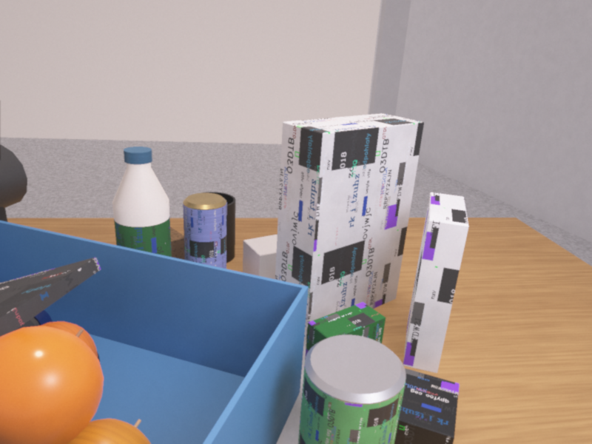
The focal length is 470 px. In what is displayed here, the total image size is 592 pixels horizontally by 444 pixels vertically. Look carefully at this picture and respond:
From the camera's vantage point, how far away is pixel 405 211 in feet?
1.927

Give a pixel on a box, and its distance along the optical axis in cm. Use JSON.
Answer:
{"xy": [345, 208], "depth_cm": 51.3}

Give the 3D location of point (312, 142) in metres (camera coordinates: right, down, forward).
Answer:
(0.017, -0.080, 0.469)

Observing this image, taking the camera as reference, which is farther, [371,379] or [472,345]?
[472,345]

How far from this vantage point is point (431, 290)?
472 mm

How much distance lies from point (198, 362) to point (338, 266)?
0.607 feet

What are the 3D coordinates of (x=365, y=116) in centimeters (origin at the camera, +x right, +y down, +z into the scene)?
(8.3, -12.7, 56.5)

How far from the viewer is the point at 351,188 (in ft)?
1.669

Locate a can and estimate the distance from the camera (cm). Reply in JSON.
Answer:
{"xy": [205, 229], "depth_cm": 56.5}

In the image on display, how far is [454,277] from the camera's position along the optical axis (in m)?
0.461

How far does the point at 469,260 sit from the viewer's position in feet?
2.527

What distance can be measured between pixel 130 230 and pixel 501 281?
1.756 ft

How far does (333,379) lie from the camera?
0.324 metres

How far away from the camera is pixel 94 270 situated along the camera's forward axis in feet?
1.430

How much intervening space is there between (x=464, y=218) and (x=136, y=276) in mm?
331

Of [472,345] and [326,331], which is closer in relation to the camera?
[326,331]

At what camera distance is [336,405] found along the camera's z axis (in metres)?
0.316

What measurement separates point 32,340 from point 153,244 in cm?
26.8
